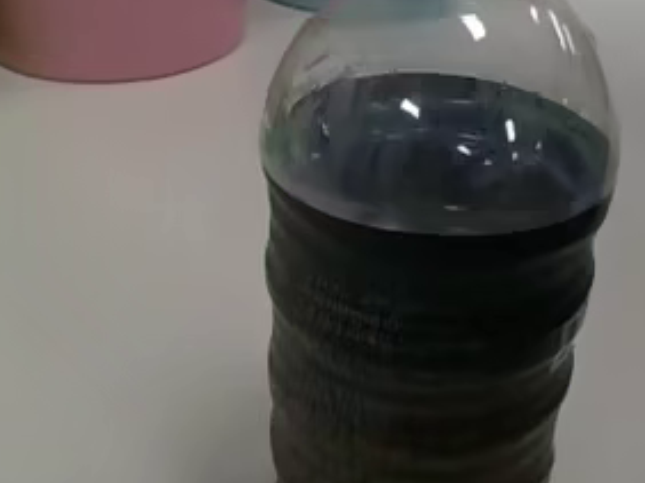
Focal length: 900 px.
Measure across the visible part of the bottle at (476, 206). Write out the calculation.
Real size ≈ 6.3 cm
Edges: (271, 206), (607, 206)
Size in pixels = 607 - 271 = 336 px
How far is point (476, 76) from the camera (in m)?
0.149
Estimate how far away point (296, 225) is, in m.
0.162
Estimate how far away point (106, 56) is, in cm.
46.9
